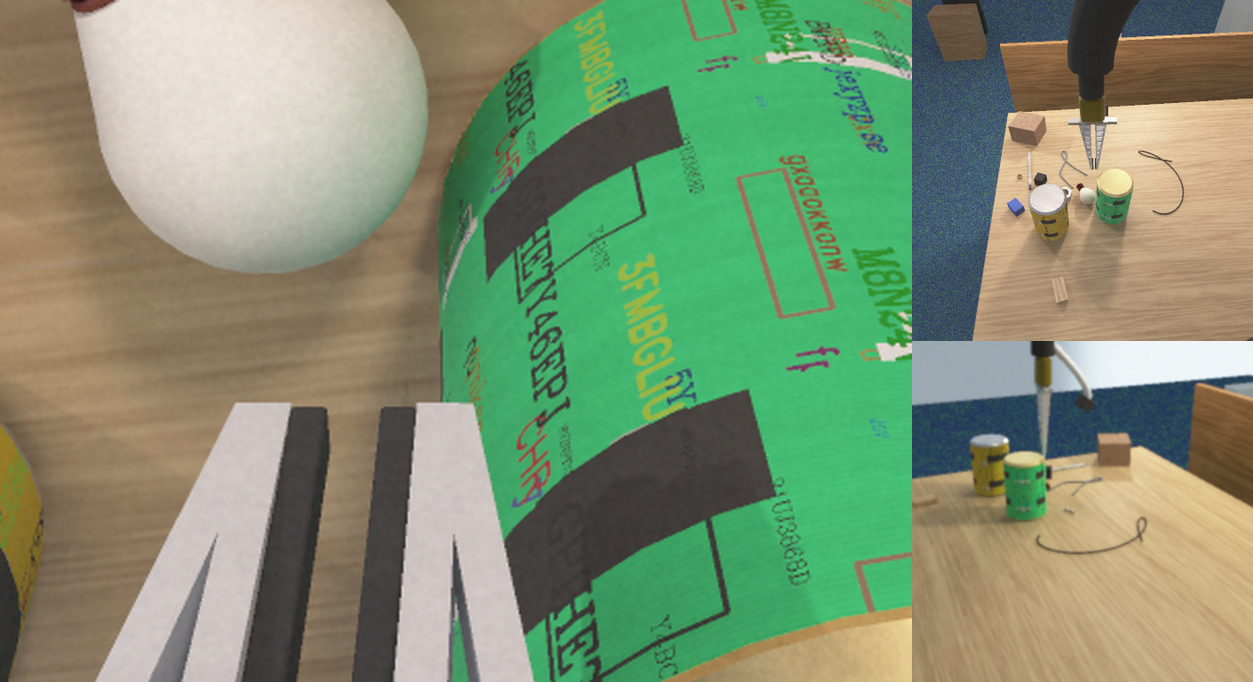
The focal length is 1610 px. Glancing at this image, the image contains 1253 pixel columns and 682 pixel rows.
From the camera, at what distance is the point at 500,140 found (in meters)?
0.18

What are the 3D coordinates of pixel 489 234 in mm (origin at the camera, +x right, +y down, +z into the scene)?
(4, -11, 173)

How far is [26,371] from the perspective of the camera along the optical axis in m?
0.23

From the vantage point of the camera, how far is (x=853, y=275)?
0.14 meters

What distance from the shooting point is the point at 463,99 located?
0.20m

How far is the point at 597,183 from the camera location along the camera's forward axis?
6.31 inches

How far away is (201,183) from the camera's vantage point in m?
0.17

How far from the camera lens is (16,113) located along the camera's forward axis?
0.20m

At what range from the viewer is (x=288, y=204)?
168mm

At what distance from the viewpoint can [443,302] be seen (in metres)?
0.19
